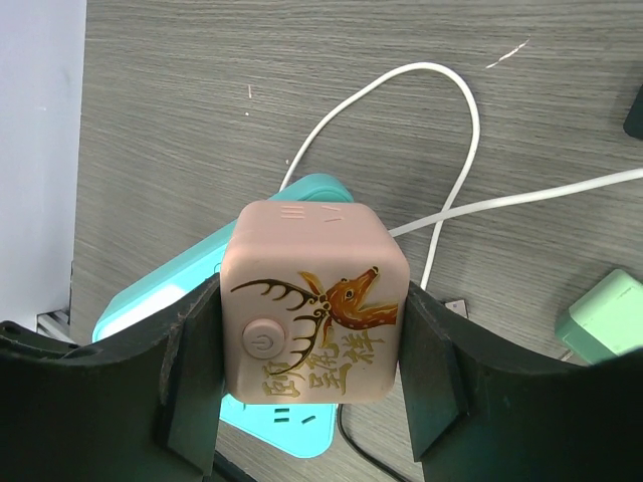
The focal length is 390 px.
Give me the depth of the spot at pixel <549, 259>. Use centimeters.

21.8 cm

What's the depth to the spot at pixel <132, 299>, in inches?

7.2 in

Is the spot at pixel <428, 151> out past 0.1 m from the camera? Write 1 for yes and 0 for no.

1

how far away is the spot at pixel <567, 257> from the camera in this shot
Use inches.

8.4 in

